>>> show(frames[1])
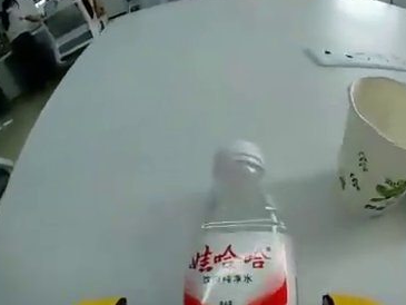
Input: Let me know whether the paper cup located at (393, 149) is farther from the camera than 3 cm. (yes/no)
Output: Yes.
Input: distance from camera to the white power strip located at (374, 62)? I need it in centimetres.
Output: 26.5 cm.
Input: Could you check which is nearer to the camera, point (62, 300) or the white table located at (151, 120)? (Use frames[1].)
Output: Pretty sure it's point (62, 300).
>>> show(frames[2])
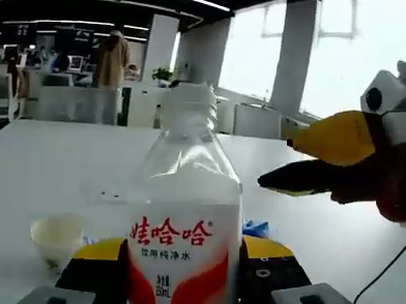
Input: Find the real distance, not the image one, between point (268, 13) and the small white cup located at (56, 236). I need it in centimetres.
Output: I'd say 410.3 cm.
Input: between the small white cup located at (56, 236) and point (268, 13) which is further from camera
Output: Point (268, 13) sits farther back.
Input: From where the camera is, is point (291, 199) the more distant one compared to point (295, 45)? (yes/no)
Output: No.
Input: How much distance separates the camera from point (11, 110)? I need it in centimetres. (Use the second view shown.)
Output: I'd say 166.8 cm.
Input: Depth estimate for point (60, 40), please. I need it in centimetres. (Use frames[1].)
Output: Roughly 180.7 cm.
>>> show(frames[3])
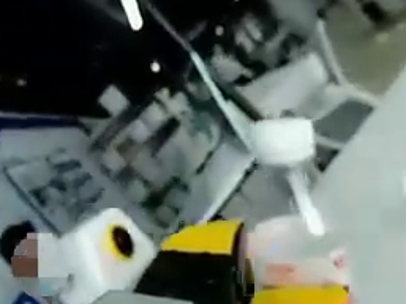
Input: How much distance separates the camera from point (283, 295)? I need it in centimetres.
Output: Estimated at 15.6 cm.
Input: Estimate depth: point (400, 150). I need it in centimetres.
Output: Its depth is about 52.0 cm.
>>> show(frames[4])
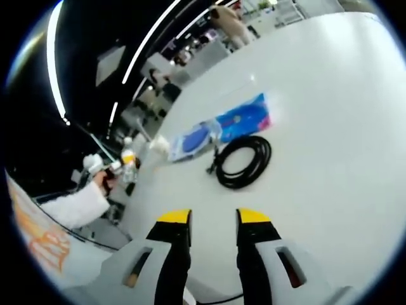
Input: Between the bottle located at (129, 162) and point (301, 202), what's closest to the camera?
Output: It's point (301, 202).
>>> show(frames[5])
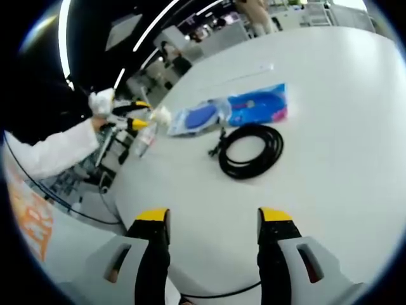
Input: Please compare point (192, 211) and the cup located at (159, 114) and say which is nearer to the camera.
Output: That would be point (192, 211).
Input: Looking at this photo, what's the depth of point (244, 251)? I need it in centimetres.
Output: Somewhere near 13.1 cm.
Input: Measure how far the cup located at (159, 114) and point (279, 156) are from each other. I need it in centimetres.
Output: About 36.6 cm, straight-line.
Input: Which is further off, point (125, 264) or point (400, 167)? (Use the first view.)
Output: Farther: point (125, 264)
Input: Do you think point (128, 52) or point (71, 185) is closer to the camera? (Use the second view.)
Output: Point (71, 185) is closer.
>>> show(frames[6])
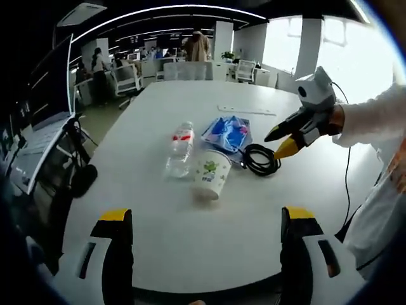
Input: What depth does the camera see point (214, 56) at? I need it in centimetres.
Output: Point (214, 56) sits about 456.0 cm away.
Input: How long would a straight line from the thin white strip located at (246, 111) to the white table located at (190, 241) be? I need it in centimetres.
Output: 55.6 cm or so.
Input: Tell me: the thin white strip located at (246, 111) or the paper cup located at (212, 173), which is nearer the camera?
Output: The closer one is the paper cup.
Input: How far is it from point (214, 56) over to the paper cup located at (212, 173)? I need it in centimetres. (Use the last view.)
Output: Straight line: 586.4 cm.
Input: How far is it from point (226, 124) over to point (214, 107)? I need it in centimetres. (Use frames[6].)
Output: Close to 22.0 cm.
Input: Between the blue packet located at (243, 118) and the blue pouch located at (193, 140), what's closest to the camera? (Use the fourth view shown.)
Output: It looks like the blue packet is nearer.
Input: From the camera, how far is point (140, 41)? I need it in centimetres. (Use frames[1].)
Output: I'd estimate 43.5 cm.
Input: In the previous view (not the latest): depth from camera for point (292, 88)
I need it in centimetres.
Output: Somewhere near 23.5 cm.
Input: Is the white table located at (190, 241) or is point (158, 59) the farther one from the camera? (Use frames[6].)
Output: Point (158, 59) sits farther back.
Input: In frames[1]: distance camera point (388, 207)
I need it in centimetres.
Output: 11.9 cm or so.
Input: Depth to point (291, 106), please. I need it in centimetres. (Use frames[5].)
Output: Depth: 21.3 cm.
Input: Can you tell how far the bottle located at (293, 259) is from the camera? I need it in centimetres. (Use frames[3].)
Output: Depth: 16.3 cm.
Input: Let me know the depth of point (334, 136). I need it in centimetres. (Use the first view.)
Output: That's 18.7 cm.
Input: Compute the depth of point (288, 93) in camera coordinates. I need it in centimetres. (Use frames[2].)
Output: Roughly 283.0 cm.
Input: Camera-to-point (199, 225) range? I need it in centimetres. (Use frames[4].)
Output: That's 22.3 cm.
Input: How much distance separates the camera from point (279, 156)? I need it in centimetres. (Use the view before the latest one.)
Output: Depth: 18.0 cm.
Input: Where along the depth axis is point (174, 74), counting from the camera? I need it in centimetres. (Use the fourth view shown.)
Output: Looks like 239.0 cm.
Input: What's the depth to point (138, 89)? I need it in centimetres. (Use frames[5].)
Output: It's about 382.4 cm away.
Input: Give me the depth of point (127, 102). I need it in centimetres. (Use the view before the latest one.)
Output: It's about 35.5 cm away.
